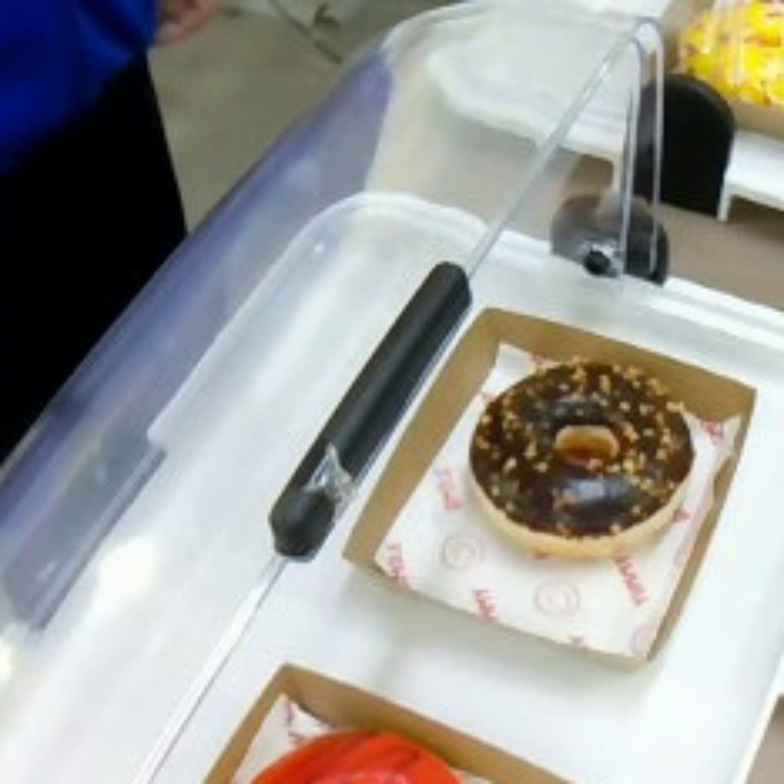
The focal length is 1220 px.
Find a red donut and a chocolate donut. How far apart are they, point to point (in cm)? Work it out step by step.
Red donut: pixel (353, 782), depth ≈ 41.1 cm
Chocolate donut: pixel (584, 447), depth ≈ 50.8 cm
Difference across the image ≈ 14.4 cm
Depth difference = 50.8 − 41.1 = 9.7 cm
Straight-line distance = √(difference across the image² + depth difference²) = √(14.4² + 9.7²) = 17.4 cm
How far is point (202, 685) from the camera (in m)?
0.465
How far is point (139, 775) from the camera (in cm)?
44.8
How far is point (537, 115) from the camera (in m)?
0.403
